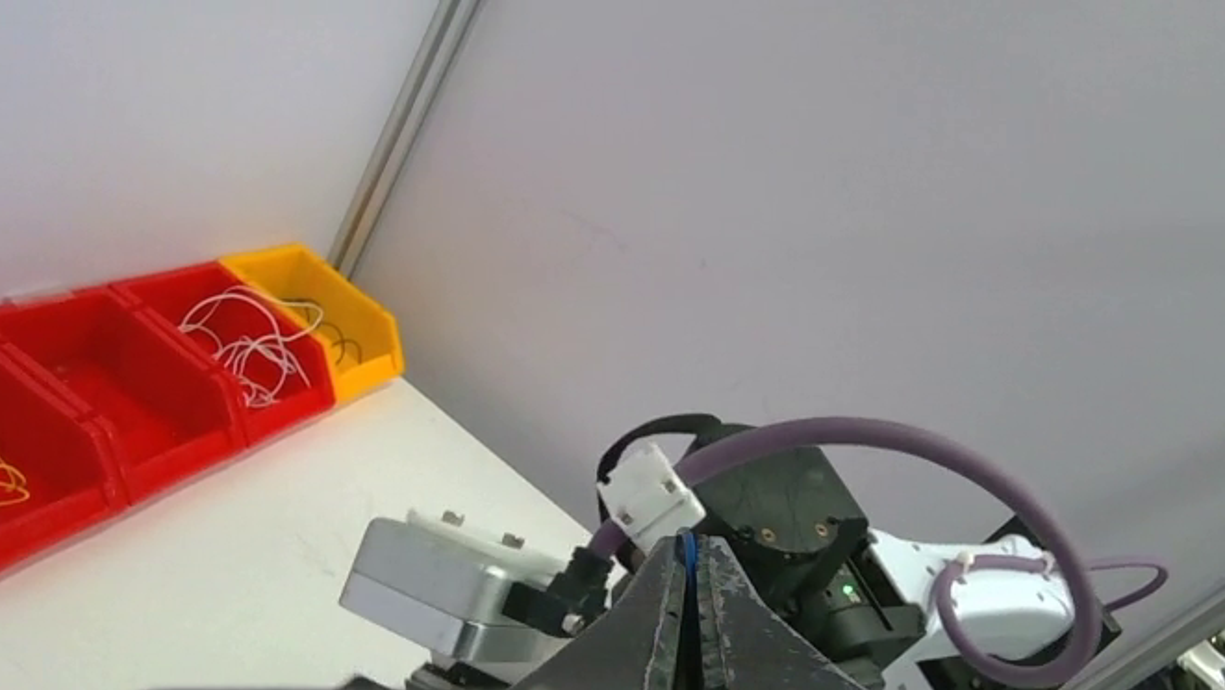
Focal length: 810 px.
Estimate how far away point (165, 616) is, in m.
0.606
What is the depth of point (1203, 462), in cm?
81.0
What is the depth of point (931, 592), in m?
0.344
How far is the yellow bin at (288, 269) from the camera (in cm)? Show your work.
Real size: about 18.8 cm
Edges: (272, 249), (383, 380)
Size in pixels = sqrt((383 - 272)^2 + (380 - 249)^2) = 172 px
Distance from the camera = focal length * real size / size in pixels = 810 * 18.8 / 172 = 88.5 cm
